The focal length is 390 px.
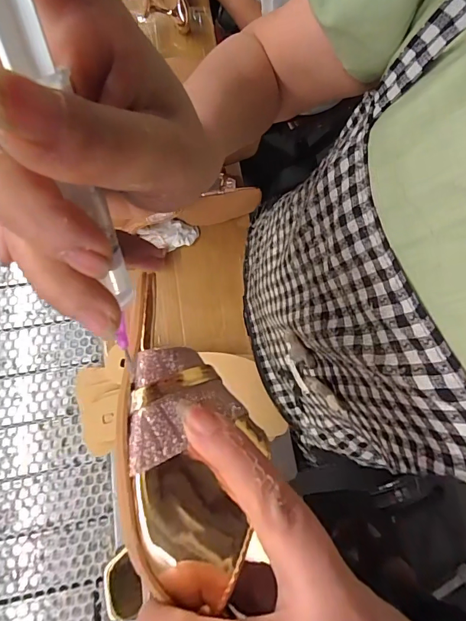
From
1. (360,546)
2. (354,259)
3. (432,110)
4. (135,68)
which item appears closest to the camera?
(135,68)

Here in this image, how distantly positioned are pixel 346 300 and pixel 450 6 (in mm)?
183

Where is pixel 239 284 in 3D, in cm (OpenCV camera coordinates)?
(1.1, -5.3, 62.6)

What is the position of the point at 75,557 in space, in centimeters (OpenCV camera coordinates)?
(-20.4, 29.6, 61.6)

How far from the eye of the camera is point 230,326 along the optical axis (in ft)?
2.033

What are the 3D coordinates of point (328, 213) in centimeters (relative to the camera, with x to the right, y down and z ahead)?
(6.7, -7.2, 26.7)

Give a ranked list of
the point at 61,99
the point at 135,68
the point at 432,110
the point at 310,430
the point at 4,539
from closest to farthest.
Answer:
the point at 61,99 → the point at 135,68 → the point at 432,110 → the point at 310,430 → the point at 4,539

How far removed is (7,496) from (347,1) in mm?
695

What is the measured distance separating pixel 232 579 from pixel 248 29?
13.95 inches

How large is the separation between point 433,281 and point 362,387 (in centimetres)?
11.3

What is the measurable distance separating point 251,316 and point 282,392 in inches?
3.62

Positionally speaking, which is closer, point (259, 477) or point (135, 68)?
point (135, 68)

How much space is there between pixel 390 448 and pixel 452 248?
0.165 metres

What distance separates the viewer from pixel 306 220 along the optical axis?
0.296 meters

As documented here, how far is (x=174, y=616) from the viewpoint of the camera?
0.171 m

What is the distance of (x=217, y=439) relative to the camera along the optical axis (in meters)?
0.162

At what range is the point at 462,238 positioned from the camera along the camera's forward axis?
18.7 centimetres

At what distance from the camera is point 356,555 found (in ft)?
4.597

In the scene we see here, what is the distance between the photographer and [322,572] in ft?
0.536

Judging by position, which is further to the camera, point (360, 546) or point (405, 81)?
point (360, 546)

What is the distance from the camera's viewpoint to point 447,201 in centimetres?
18.5

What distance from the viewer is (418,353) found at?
0.222 m

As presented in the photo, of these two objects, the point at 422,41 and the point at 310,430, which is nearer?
the point at 422,41
